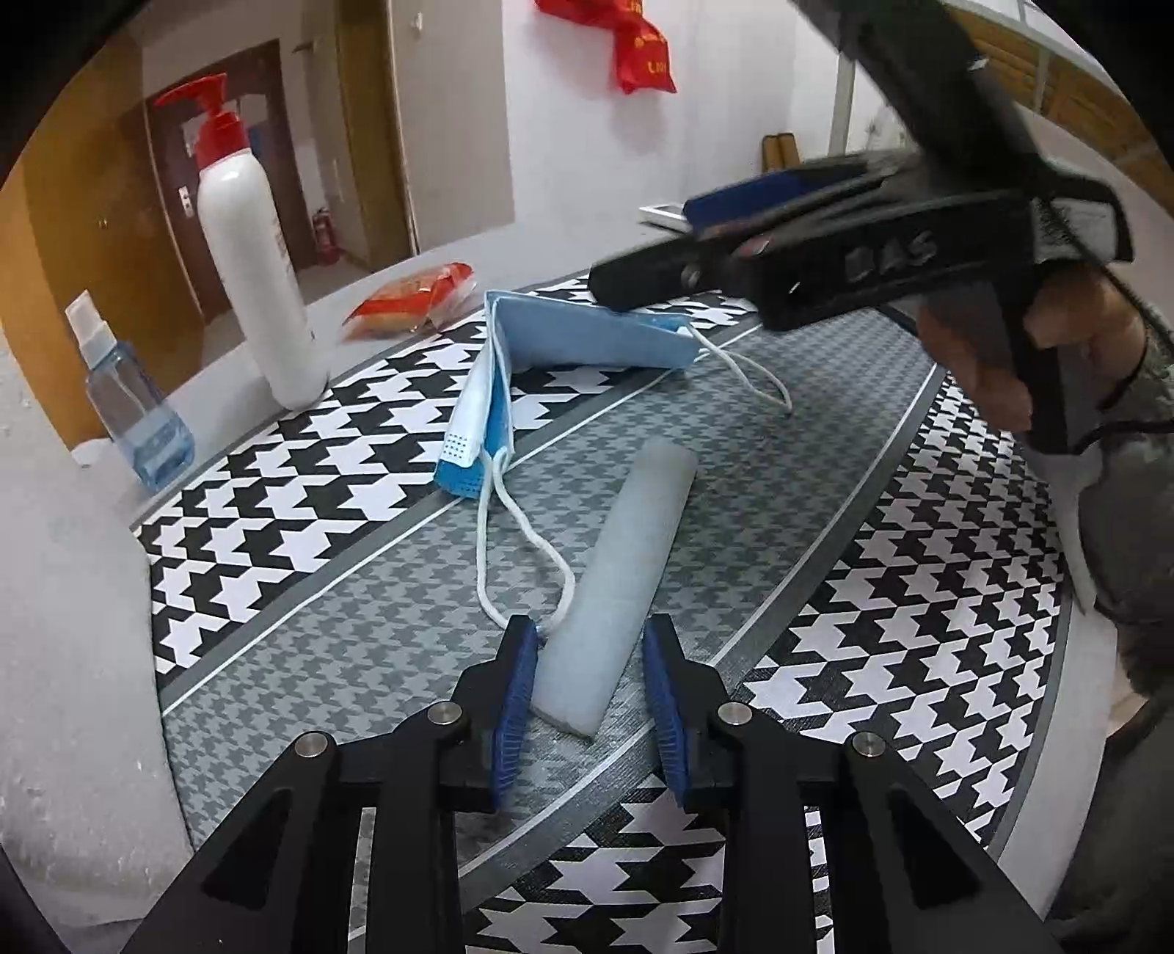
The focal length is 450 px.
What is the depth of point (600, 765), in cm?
10.6
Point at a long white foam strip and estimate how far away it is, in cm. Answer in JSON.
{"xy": [585, 657], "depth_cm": 11.7}
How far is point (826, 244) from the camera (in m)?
0.072
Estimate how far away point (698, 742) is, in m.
0.071
